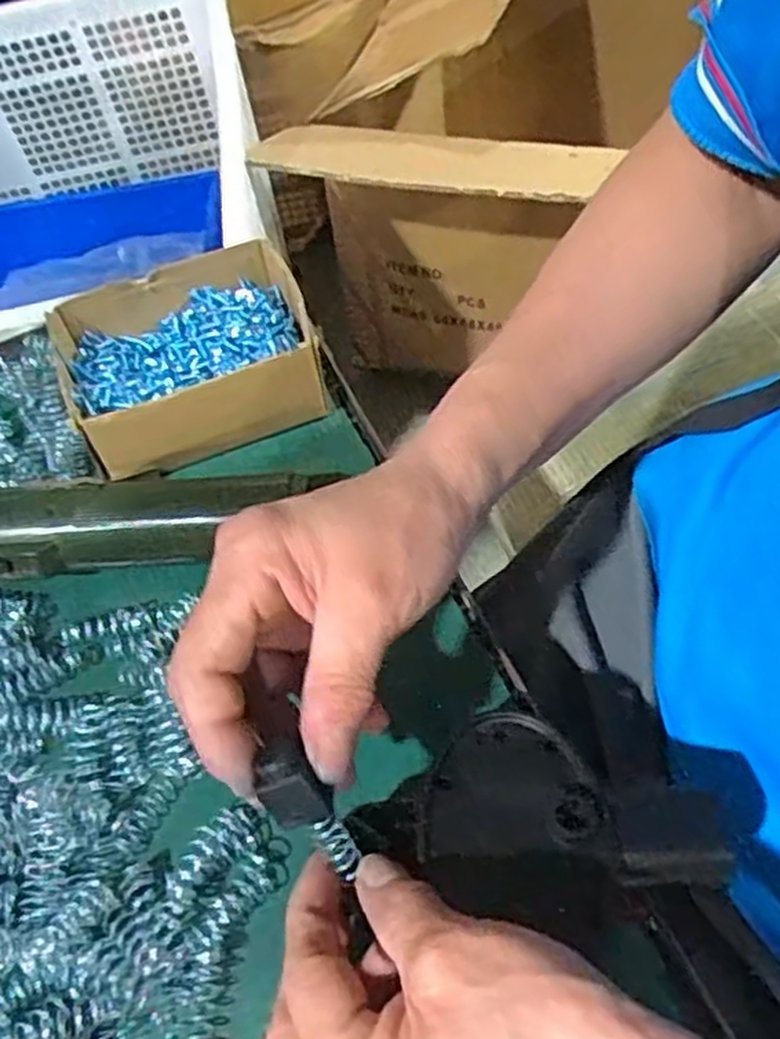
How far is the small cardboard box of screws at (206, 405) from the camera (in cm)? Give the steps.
Edges: (67, 407), (313, 325)
Actual span: about 13.9 cm
Apparent span = sqrt((313 - 67)^2 + (407 - 325)^2) = 259 px
Focal length: about 830 px
Depth = focal length * actual span / apparent span = 830 * 13.9 / 259 = 44.5 cm
